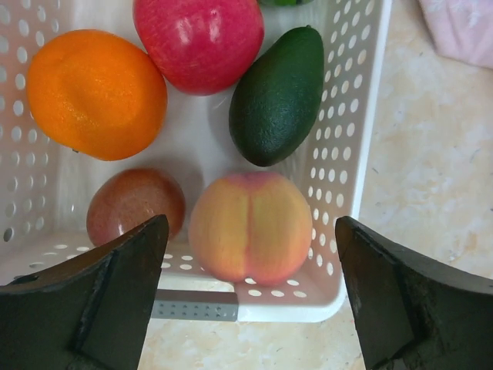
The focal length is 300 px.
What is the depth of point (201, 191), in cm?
24.2
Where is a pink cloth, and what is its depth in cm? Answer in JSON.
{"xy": [459, 23], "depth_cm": 24.2}
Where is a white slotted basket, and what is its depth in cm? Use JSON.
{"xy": [50, 183], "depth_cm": 21.0}
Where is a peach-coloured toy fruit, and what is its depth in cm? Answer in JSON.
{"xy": [250, 229], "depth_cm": 17.4}
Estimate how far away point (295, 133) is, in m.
0.201
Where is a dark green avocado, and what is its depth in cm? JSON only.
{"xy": [274, 107], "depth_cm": 19.1}
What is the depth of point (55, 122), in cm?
16.1
